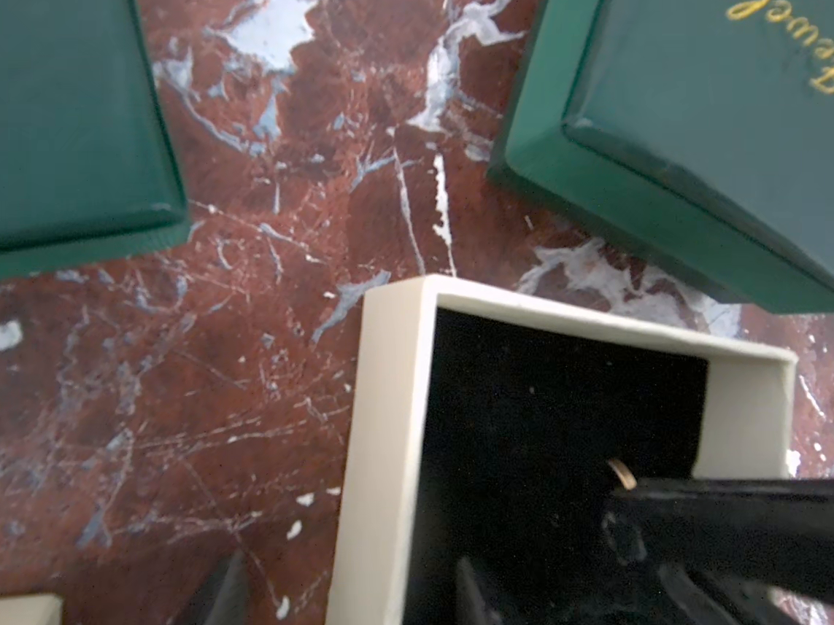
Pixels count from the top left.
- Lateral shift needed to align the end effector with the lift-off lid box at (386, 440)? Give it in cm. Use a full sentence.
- With respect to the gripper tips, the lateral displacement of the lift-off lid box at (386, 440) is 0.5 cm right.
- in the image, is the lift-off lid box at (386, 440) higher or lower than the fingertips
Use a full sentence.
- The lift-off lid box at (386, 440) is higher in the image.
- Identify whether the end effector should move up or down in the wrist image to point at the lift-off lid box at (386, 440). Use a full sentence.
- To face the lift-off lid box at (386, 440) head-on, the arm should shift in its camera frame up.
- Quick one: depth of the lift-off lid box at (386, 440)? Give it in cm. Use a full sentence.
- The estimated depth of the lift-off lid box at (386, 440) from the camera is 8.6 cm.
